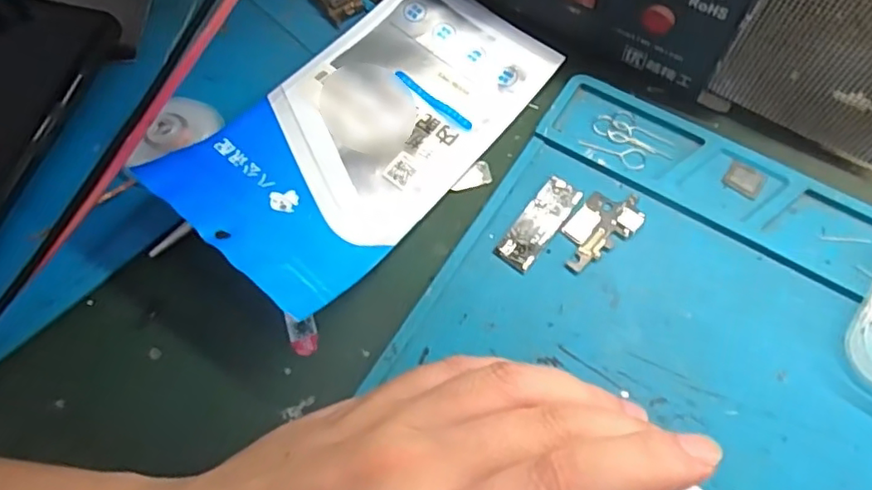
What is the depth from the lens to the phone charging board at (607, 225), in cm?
24.7
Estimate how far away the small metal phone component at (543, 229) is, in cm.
24.8
